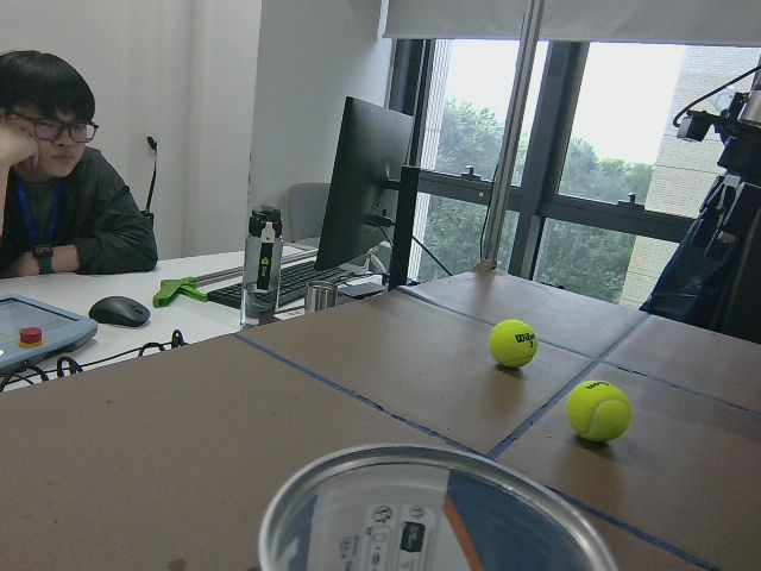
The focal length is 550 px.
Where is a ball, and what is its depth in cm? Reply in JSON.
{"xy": [598, 409], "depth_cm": 59.1}
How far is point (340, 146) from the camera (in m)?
0.967
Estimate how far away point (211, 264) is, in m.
1.466
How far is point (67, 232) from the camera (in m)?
1.284
